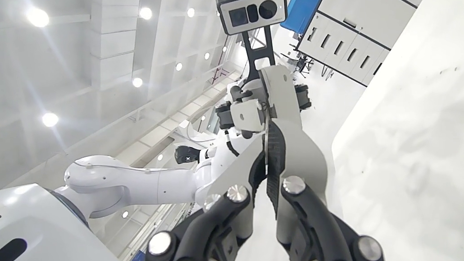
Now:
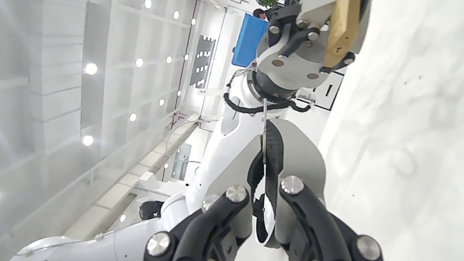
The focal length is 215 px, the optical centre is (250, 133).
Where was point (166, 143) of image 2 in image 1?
[205, 96]
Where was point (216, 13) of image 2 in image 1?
out of view
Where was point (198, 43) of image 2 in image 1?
out of view
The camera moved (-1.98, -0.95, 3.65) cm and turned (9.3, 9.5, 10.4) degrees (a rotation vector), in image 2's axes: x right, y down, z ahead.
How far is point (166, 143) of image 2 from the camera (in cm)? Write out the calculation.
In image 1: (205, 96)
Lens distortion: small
With the camera's turn undone = (205, 96) rotated by (-9.3, -9.5, -10.4) degrees = (164, 143)
Shift in x = 164 - 166 = -2 px, too small to triangulate
Estimated depth ≈ 607.5 cm
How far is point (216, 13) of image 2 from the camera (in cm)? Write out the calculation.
In image 1: out of view, so can't triangulate
Estimated depth ≈ 593.2 cm
